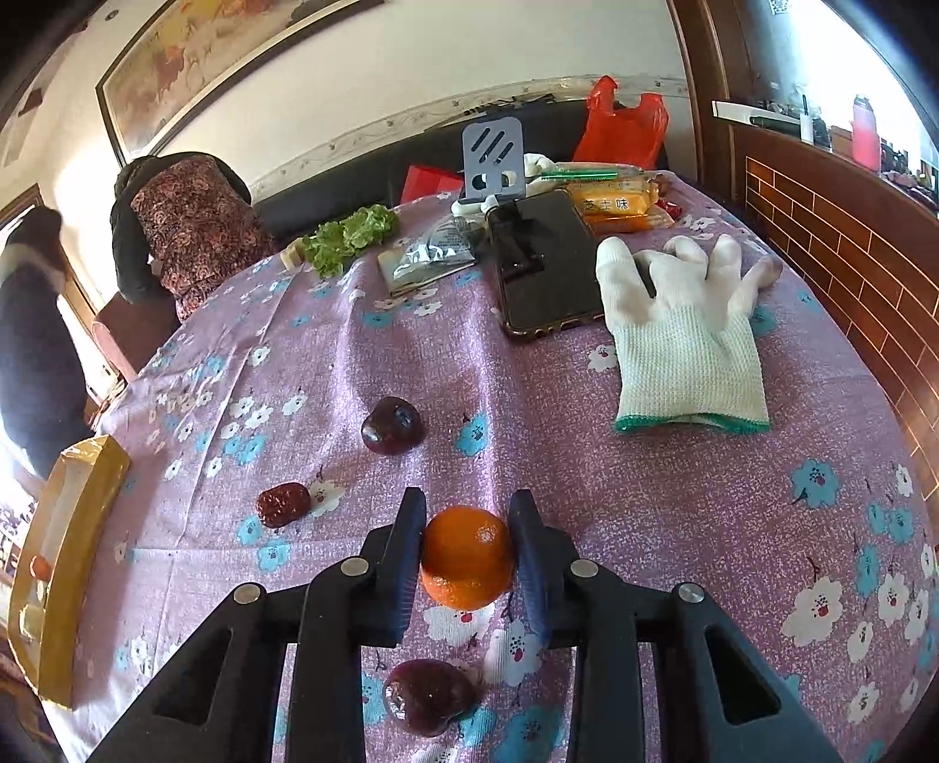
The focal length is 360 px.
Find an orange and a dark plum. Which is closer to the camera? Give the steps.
Orange: pixel (467, 556), depth: about 10.0 cm
Dark plum: pixel (392, 425), depth: about 16.8 cm
Depths: 10.0 < 16.8
Closer to the camera: orange
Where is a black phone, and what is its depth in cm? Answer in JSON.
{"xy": [546, 263], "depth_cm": 22.6}
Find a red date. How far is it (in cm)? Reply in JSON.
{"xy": [282, 503], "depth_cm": 16.2}
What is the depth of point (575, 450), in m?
0.148
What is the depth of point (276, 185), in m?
1.384
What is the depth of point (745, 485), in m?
0.109
